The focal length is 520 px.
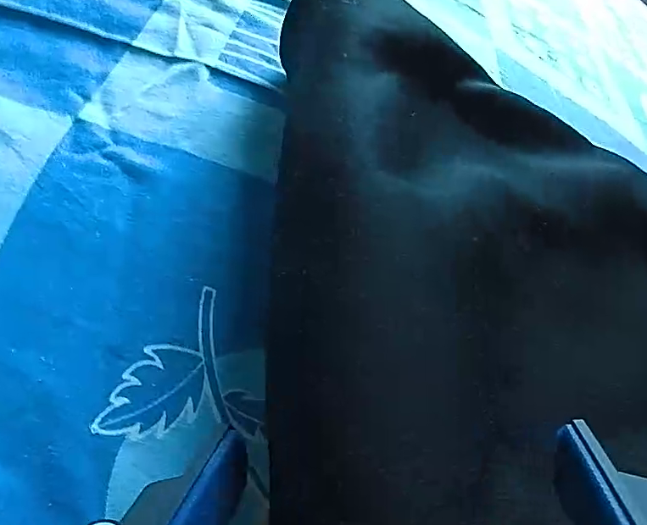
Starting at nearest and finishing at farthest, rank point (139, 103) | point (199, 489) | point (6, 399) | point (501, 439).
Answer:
point (199, 489) < point (6, 399) < point (501, 439) < point (139, 103)

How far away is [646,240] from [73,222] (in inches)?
10.40

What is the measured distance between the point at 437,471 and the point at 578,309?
107mm

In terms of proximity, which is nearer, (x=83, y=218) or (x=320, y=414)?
(x=320, y=414)

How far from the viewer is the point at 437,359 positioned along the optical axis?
0.151 m

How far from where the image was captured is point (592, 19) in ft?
2.247

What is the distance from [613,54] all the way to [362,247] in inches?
27.11

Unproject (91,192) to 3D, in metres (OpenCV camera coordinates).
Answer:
(-0.078, -0.024, 0.161)

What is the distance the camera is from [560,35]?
0.528 metres

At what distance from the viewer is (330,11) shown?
8.62 inches

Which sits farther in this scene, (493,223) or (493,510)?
(493,223)

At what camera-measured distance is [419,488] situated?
12.7 centimetres

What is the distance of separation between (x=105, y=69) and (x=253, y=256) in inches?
4.15

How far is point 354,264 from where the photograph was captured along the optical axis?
14.9cm

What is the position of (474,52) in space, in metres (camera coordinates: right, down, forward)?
(0.109, -0.161, 0.360)

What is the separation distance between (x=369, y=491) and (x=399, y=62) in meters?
0.184

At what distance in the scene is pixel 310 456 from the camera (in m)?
0.123

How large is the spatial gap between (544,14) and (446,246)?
53.3 centimetres

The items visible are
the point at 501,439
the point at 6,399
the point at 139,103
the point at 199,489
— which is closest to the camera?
the point at 199,489

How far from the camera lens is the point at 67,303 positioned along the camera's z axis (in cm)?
13.9

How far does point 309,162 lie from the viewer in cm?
16.6

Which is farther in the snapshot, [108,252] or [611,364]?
[611,364]

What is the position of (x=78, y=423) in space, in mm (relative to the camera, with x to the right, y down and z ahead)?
(-66, 41, 122)
